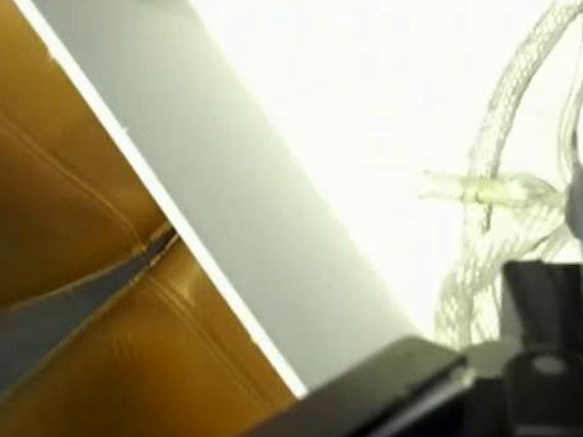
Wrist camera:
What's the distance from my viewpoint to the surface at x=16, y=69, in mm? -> 610
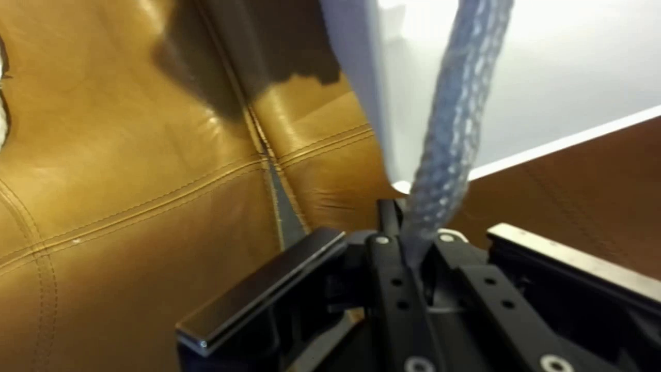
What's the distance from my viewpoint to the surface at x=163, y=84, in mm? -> 277
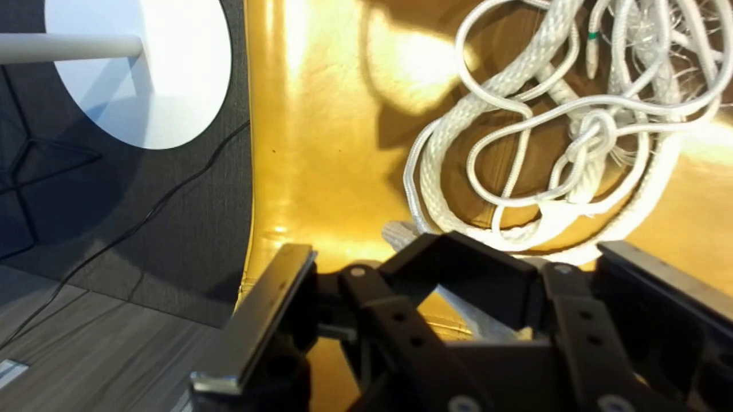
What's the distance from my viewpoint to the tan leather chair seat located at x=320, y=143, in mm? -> 360
